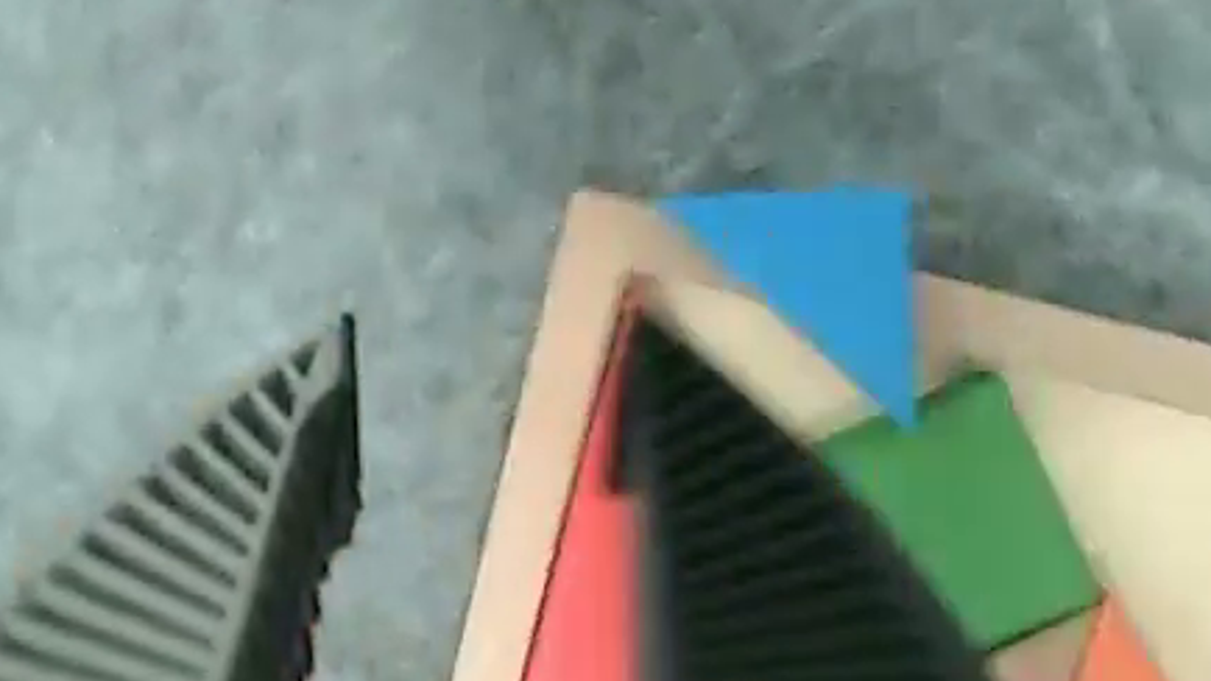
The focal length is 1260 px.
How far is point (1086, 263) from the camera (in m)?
0.192
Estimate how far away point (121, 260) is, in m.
0.200
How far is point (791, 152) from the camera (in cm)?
19.4
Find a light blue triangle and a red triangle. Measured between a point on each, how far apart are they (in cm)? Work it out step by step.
Light blue triangle: pixel (821, 269), depth ≈ 17.7 cm
Red triangle: pixel (570, 643), depth ≈ 19.0 cm
Gap in the image plane ≈ 6.7 cm
Depth gap = 19.0 − 17.7 = 1.3 cm
Total distance = √(gap in the image plane² + depth gap²) = √(6.7² + 1.3²) = 6.8 cm
